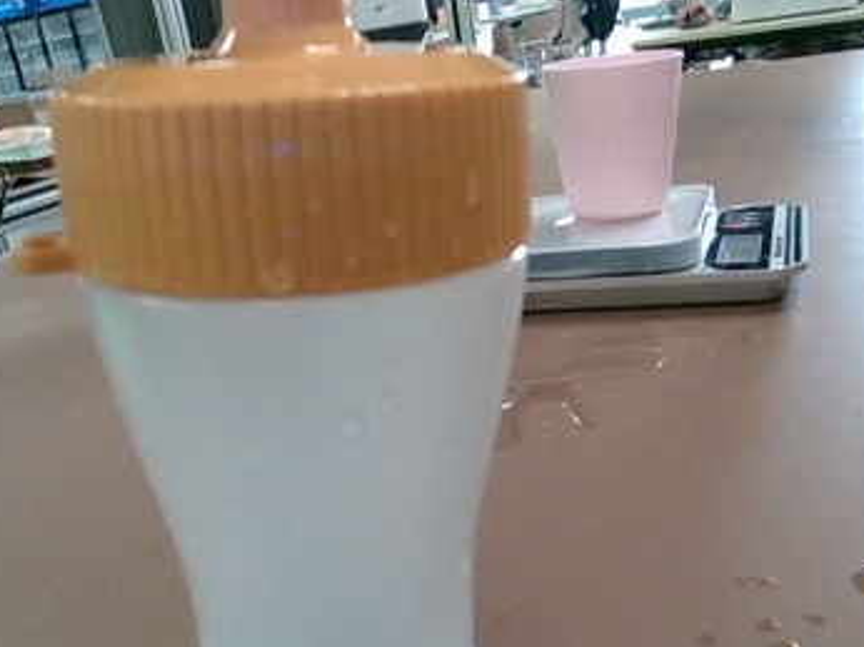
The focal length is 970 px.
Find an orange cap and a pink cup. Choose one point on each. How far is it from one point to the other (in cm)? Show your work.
Orange cap: pixel (308, 161), depth ≈ 8.7 cm
Pink cup: pixel (613, 103), depth ≈ 50.6 cm
Difference across the image ≈ 17.9 cm
Depth difference = 50.6 - 8.7 = 41.9 cm
Straight-line distance = sqrt(difference across the image^2 + depth difference^2) = sqrt(17.9^2 + 41.9^2) = 45.6 cm
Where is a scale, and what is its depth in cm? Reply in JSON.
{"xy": [697, 253], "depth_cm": 50.0}
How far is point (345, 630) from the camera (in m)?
0.11
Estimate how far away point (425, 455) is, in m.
0.10
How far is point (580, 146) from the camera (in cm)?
52.5
